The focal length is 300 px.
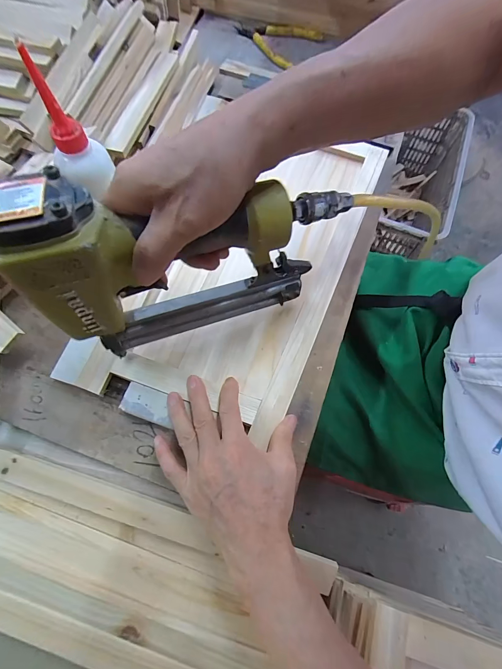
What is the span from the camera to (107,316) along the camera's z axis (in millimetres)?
231

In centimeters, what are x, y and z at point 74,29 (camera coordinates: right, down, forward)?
(-25.1, -43.2, 47.8)

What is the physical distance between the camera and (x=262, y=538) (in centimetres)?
21.6

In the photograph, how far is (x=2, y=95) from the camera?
1.559 ft

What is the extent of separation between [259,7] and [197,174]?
61.8cm

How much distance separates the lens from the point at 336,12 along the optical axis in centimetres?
54.8

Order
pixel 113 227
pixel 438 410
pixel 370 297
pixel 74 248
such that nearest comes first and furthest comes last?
pixel 74 248
pixel 113 227
pixel 438 410
pixel 370 297

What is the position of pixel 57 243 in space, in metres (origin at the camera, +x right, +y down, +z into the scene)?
(-0.108, -0.049, 0.177)

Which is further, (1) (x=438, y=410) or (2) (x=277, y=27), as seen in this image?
(2) (x=277, y=27)

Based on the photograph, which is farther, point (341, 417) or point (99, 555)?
point (341, 417)

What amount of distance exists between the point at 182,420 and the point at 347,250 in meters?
0.28

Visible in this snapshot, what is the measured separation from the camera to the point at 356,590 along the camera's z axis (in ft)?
0.91

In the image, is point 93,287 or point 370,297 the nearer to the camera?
point 93,287

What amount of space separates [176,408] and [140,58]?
1.597ft

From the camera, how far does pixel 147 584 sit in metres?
0.26

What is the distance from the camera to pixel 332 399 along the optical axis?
41.7cm

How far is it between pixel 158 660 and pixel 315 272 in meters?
0.41

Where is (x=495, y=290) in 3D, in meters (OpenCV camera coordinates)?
(0.193, -0.033, 0.238)

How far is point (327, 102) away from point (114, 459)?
1.115ft

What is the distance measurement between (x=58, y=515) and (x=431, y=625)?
343mm

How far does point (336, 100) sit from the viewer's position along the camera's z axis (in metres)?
0.20

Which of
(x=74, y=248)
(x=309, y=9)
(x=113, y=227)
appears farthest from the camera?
(x=309, y=9)

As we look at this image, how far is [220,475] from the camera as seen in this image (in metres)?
0.24
